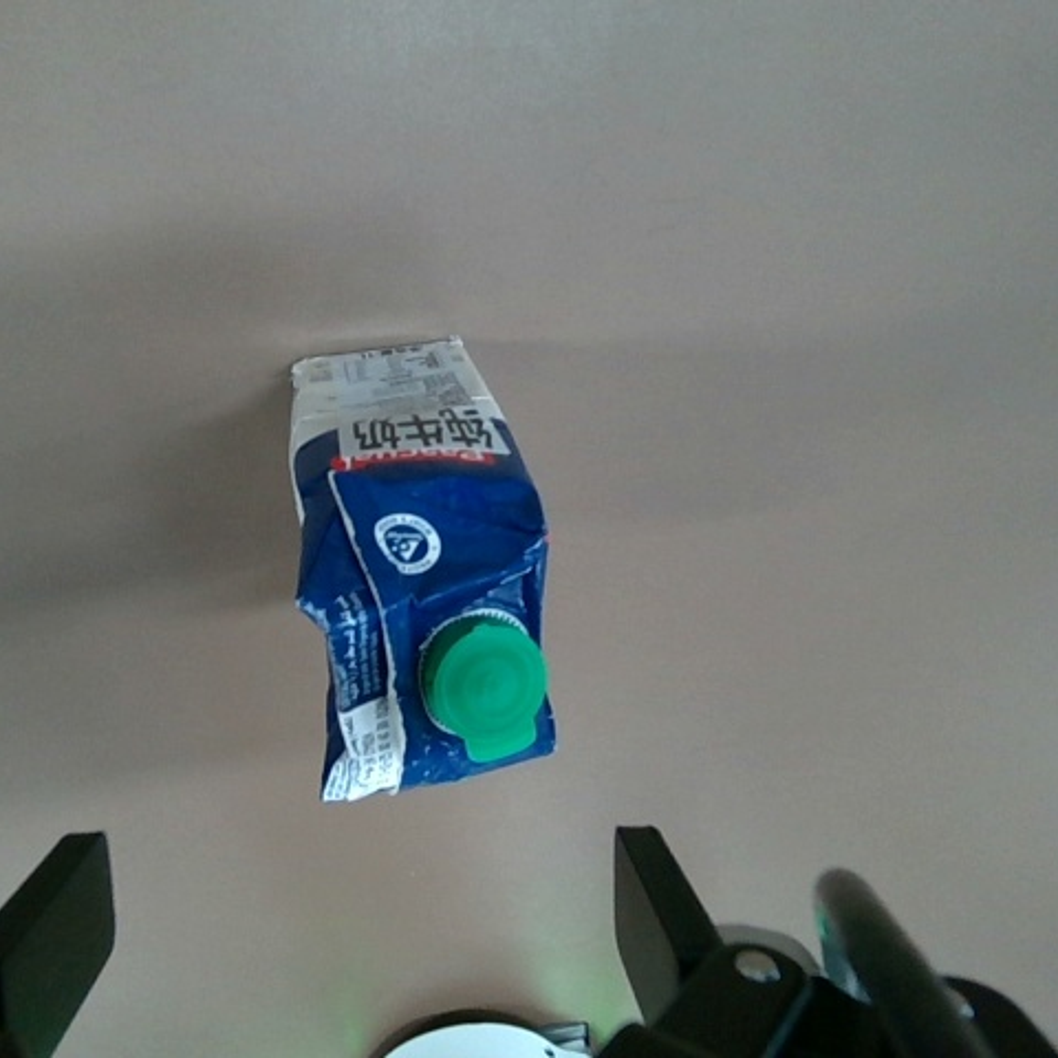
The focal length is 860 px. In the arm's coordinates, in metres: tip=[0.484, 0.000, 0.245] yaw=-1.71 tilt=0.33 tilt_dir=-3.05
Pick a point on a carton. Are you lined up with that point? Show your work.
Carton: pixel (415, 574)
Going straight down, the gripper lands at: (356, 687)
Offset right in the image ≈ 0.016 m
Offset up in the image ≈ 0.023 m
Image right, in the arm's axes = (cos(yaw), sin(yaw)) = (cos(-1.71), sin(-1.71)) = (-0.139, -0.990)
Image up, in the arm's axes = (-sin(yaw), cos(yaw)) = (0.990, -0.139)
Move = offset right * image right + offset up * image up = 0.016 * (-0.139, -0.990) + 0.023 * (0.990, -0.139) = (0.021, -0.019) m
Target = tip + move = (0.484, 0.000) + (0.021, -0.019) = (0.505, -0.019) m
Length of the move = sqrt(0.021^2 + (-0.019)^2) = 0.028 m
Lined up (within 0.02 m)? 0.028 >= 0.02, so no
